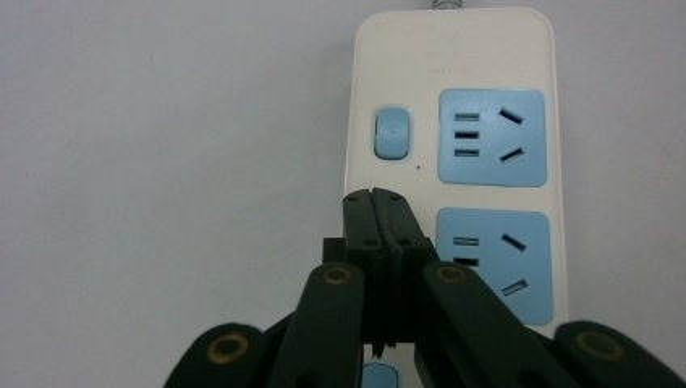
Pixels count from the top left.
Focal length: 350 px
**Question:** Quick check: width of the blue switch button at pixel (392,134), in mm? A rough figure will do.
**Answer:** 11 millimeters.

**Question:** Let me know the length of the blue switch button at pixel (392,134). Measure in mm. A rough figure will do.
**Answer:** 18 millimeters.

